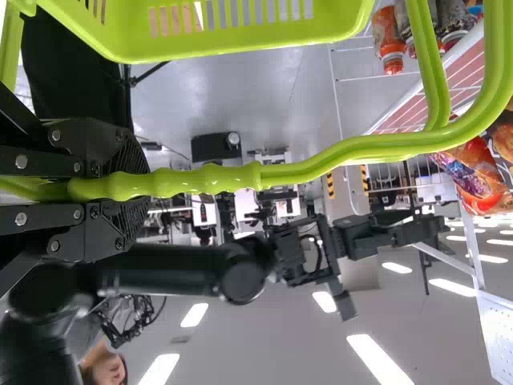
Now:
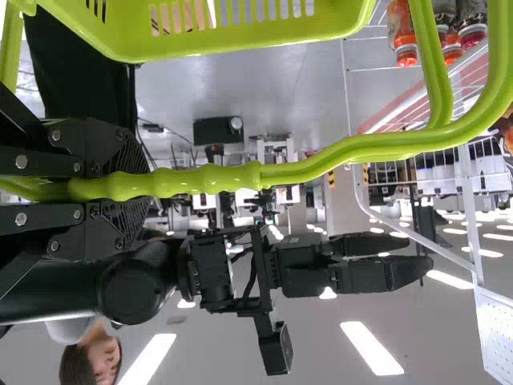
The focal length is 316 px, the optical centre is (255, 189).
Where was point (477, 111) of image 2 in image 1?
moved
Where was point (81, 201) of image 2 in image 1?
on the gripper
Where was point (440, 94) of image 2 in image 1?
moved
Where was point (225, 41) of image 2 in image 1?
moved
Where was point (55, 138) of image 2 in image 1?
on the gripper
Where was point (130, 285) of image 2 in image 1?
moved
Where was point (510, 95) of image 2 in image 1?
moved
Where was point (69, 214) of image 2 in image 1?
on the gripper
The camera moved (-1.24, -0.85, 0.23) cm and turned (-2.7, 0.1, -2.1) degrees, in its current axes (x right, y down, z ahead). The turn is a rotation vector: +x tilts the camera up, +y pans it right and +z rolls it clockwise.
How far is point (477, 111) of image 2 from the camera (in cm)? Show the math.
In image 1: it moved, so can't triangulate
Estimated depth ~ 14.8 cm
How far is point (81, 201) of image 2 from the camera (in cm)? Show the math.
In image 1: it moves with the camera, so can't triangulate
Estimated depth ~ 15.3 cm
